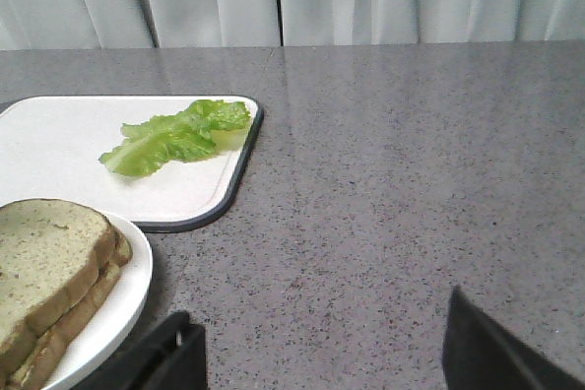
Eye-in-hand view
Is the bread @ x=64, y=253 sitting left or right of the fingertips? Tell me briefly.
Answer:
The bread @ x=64, y=253 is positioned to the gripper's left.
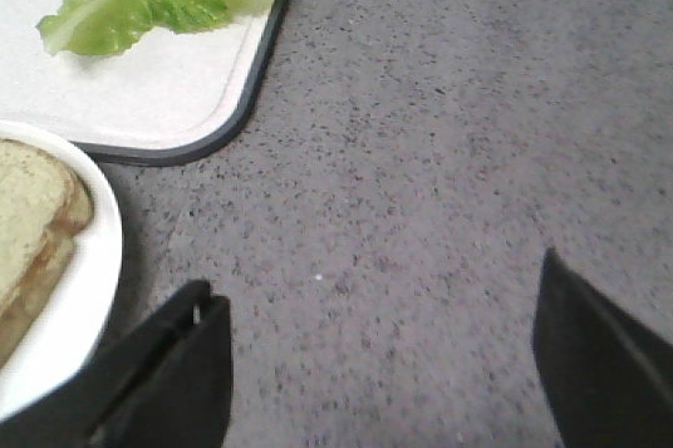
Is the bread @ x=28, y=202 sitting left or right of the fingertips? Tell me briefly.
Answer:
The bread @ x=28, y=202 is positioned to the gripper's left.
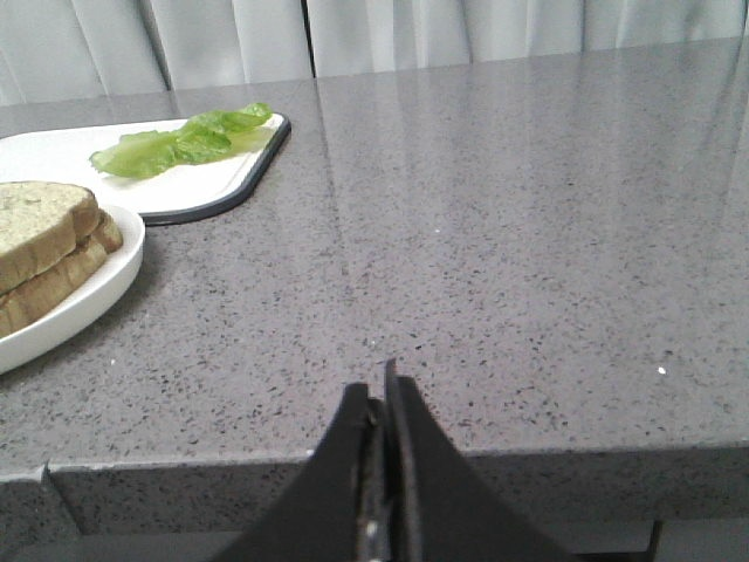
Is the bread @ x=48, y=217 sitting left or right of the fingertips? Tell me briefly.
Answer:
The bread @ x=48, y=217 is positioned to the gripper's left.
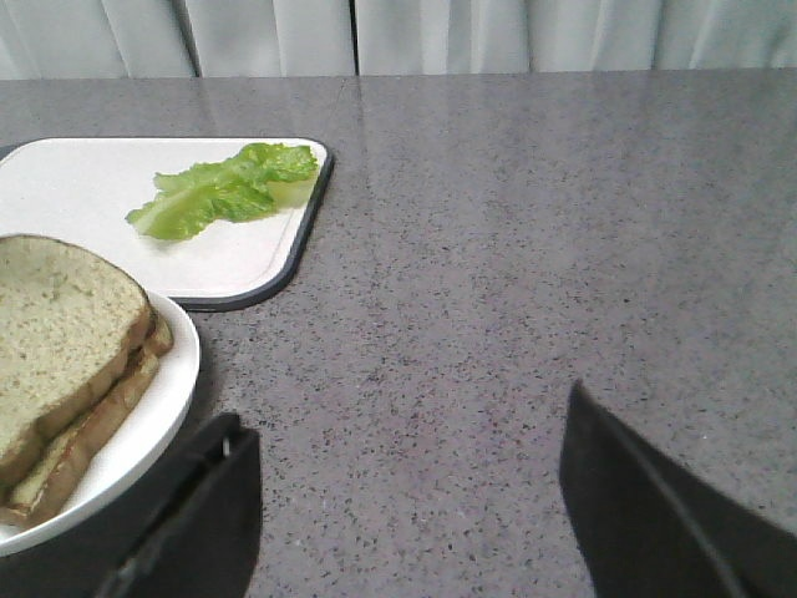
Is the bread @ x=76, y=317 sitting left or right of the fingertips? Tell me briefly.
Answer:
The bread @ x=76, y=317 is positioned to the gripper's left.
